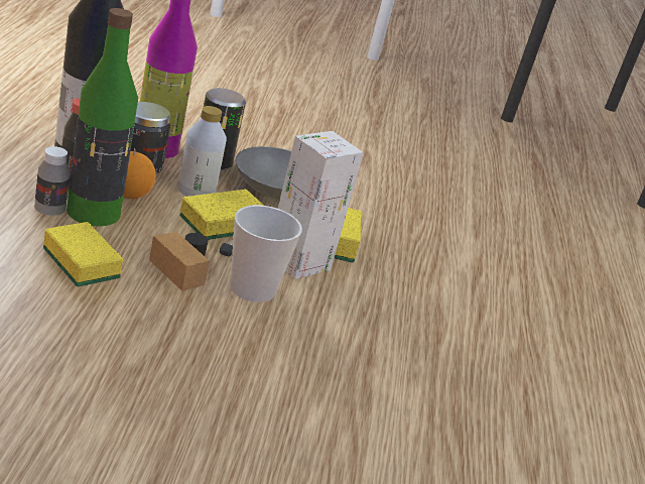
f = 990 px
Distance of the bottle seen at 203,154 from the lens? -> 4.9 ft
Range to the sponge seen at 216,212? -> 4.7 ft
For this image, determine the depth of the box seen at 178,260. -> 4.3 ft
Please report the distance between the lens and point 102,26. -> 4.6 ft
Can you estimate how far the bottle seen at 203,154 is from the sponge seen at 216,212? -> 0.3 ft
